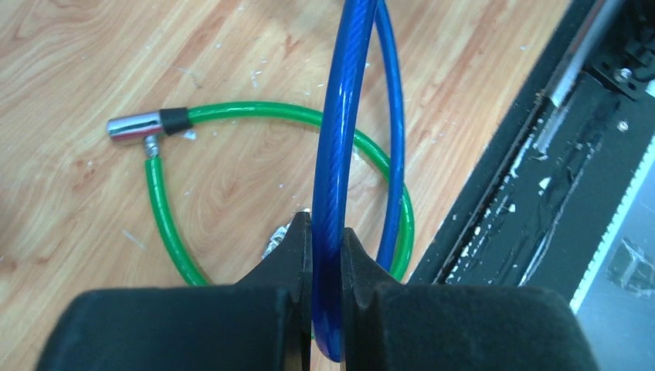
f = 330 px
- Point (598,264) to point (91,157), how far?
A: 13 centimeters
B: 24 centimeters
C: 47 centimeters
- C
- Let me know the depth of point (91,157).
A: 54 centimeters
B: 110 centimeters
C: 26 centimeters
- C
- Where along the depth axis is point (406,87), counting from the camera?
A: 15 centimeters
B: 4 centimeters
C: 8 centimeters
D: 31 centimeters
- D
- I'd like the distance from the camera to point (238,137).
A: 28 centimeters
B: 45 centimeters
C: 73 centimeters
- A
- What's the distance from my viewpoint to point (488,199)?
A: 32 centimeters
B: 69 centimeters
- A
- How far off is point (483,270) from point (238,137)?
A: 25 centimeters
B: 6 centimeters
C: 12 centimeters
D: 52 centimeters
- A
